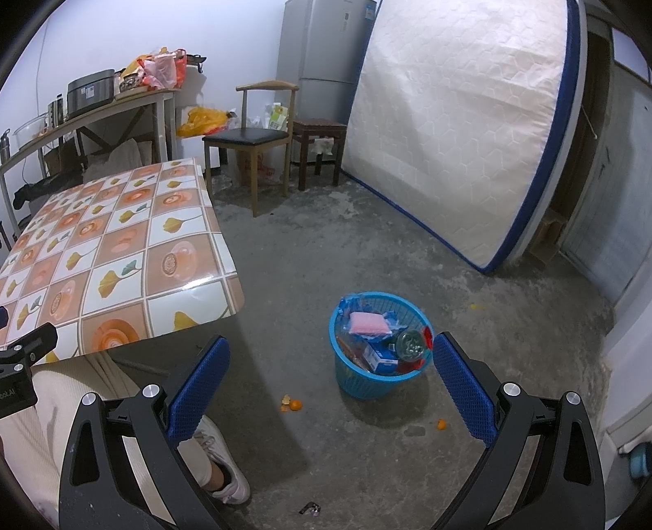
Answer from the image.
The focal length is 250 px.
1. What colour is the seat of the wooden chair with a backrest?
Black
2. in the picture how much farther away the spot at (363,150) is than the blue plastic basket at (379,380)
(in inches)
47.4 inches.
3. What is the distance between the camera and the mattress at (461,122)? (in inches)
38.2 inches.
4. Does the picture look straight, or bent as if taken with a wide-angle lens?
Bent, like a wide-angle lens
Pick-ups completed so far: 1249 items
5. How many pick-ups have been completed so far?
1249 items
6. Of the two, the spot at (197,209) and the spot at (369,323), which is closest to the camera?
The spot at (197,209).
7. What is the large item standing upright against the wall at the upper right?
It is a white mattress with blue edging.
